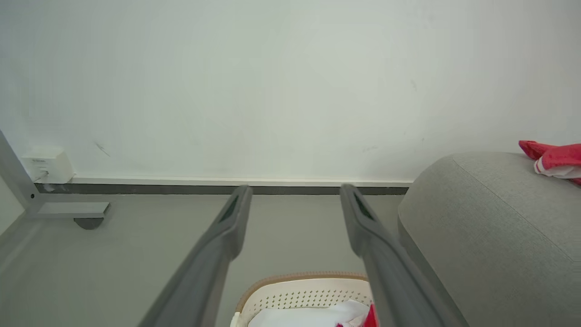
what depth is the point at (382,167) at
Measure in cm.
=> About 83.2 cm
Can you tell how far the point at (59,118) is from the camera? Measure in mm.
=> About 568 mm
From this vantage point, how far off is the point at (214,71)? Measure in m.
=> About 0.564 m
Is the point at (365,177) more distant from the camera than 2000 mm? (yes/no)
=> No
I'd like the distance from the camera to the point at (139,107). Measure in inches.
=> About 23.1 in
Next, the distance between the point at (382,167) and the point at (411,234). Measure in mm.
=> About 302 mm
